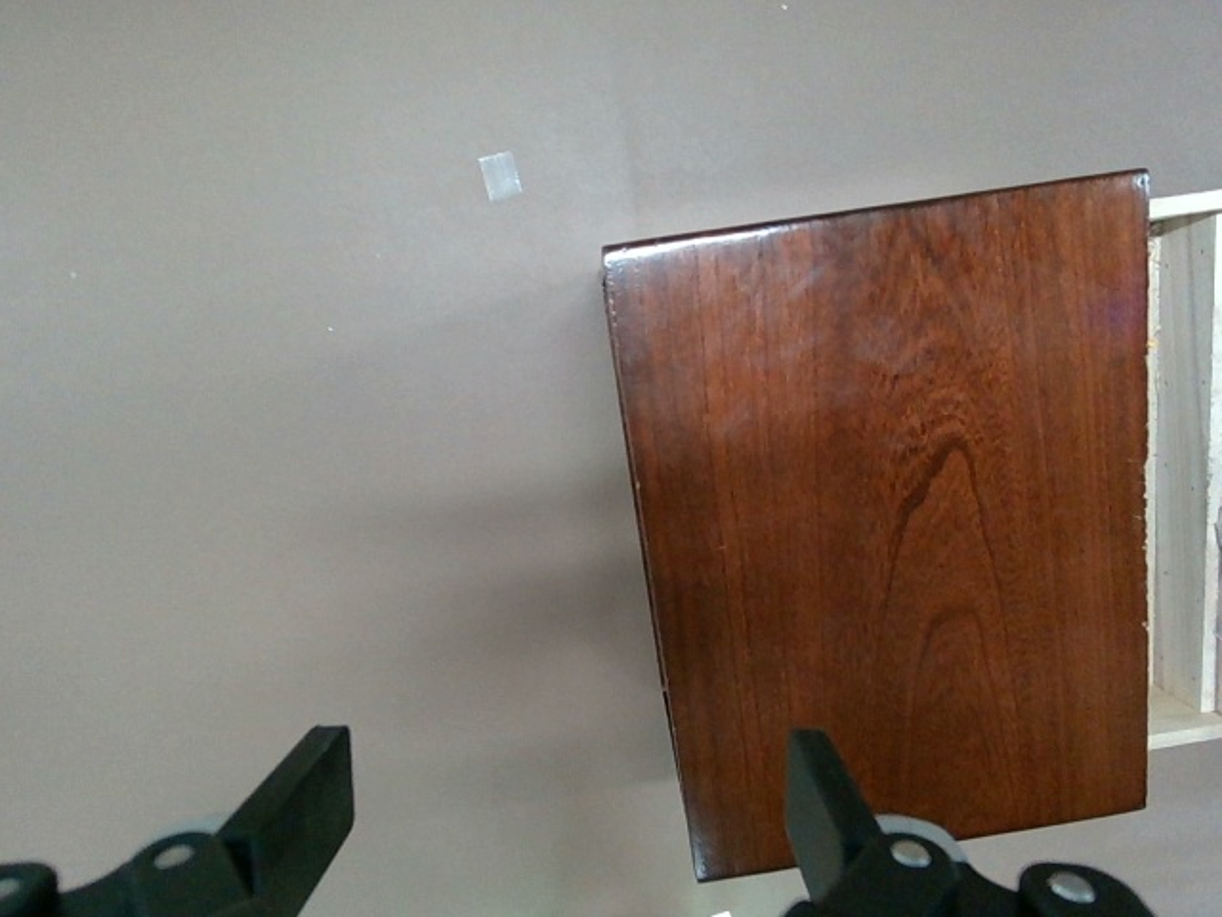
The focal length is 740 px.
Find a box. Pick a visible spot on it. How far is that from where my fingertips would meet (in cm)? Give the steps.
Where the fingertips would meet: pixel (570, 746), depth ≈ 16.4 cm
Box: pixel (898, 497), depth ≈ 36.6 cm
Ahead = object depth − fingertip depth = 36.6 − 16.4 = 20.2 cm
Right of the fingertips ≈ 15.0 cm
Down from the fingertips ≈ -4.7 cm
Total distance = √(ahead² + right² + down²) = √(20.2² + 15.0² + (-4.7)²) = 25.6 cm
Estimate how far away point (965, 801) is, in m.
0.405
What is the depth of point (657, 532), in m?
0.365
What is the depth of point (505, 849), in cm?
62.8
